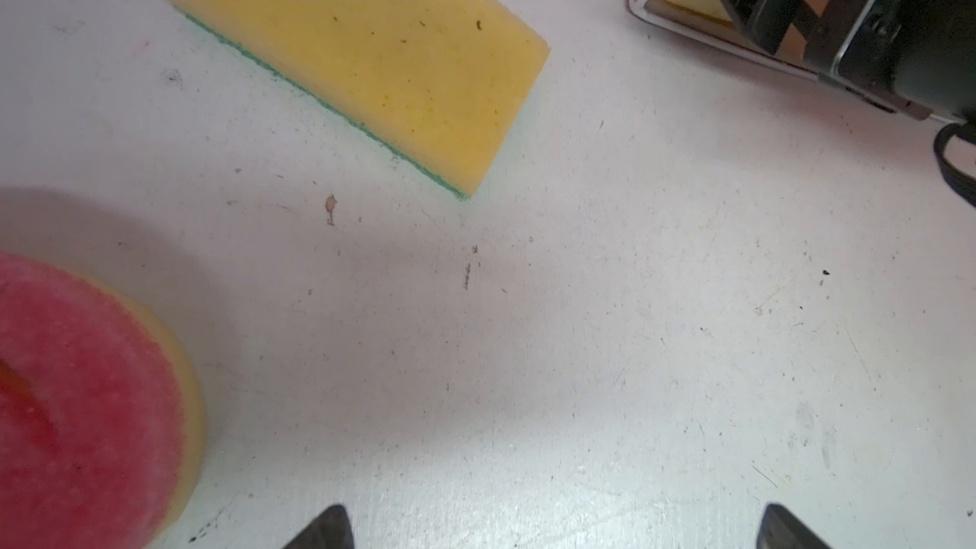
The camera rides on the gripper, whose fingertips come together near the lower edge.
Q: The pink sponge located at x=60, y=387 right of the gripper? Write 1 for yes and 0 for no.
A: 0
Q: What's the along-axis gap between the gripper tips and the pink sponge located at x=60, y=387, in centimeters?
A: 2.1 centimeters.
